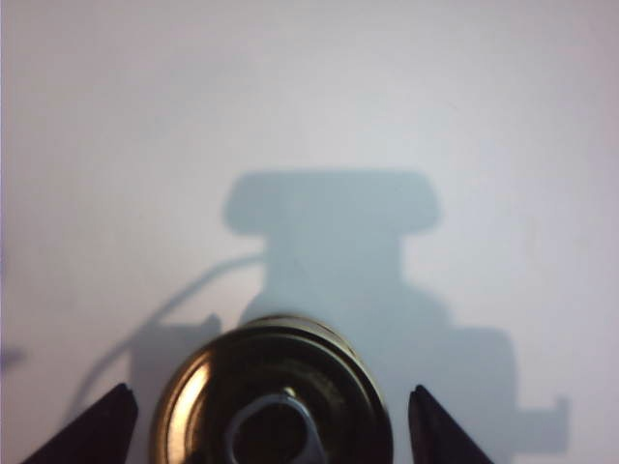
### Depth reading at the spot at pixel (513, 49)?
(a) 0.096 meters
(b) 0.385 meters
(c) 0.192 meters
(c)

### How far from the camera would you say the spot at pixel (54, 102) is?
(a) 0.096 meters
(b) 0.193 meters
(b)

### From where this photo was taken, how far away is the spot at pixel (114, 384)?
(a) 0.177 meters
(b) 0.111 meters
(a)

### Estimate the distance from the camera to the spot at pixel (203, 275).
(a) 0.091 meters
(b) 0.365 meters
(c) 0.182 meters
(c)

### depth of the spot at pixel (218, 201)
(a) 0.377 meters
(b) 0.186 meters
(b)

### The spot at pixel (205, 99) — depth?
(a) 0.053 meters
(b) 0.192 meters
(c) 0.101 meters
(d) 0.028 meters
(b)

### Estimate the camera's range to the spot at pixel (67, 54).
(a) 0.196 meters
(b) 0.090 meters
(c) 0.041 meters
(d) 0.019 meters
(a)

